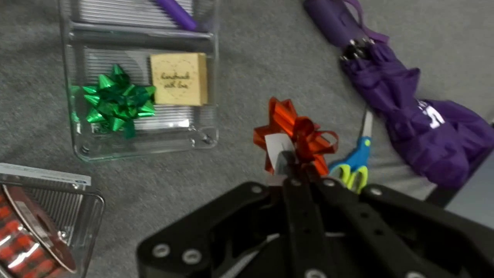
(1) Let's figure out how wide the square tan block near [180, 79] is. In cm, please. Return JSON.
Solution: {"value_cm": 5.7}
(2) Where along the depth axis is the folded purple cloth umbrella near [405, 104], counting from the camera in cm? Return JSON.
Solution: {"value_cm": 42.7}
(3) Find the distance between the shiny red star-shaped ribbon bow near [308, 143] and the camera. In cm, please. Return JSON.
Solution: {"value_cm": 15.3}
